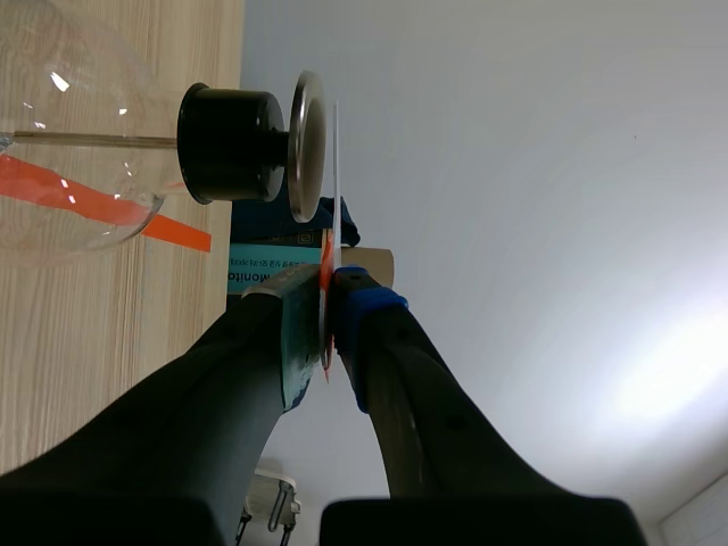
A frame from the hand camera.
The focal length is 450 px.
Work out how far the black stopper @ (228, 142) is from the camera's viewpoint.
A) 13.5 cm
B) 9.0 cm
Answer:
A
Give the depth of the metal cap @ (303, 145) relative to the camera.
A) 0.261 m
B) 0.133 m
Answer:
B
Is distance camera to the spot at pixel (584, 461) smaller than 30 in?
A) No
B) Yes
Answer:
A
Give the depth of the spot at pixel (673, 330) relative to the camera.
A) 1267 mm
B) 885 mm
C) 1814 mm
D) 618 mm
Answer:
A
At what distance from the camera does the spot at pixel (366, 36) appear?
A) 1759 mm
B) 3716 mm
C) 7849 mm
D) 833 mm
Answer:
D
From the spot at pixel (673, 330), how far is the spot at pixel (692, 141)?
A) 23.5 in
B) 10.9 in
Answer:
A
